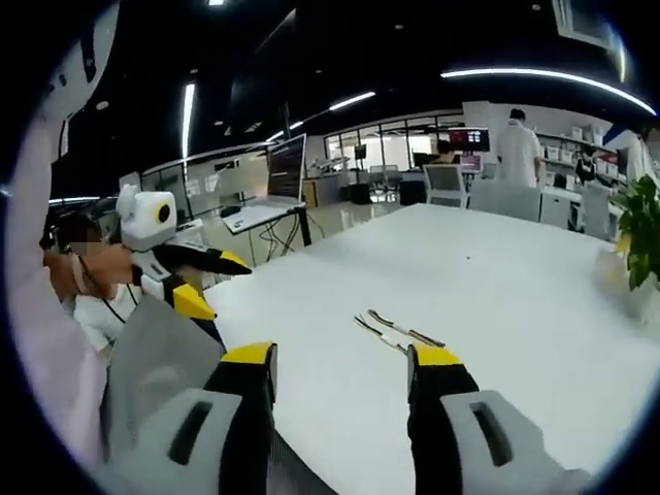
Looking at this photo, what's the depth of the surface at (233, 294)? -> About 52.2 cm.
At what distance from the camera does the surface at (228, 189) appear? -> About 502.2 cm from the camera.
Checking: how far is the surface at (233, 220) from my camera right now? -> It's about 73.1 cm away.
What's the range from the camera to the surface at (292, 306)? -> Estimated at 45.2 cm.
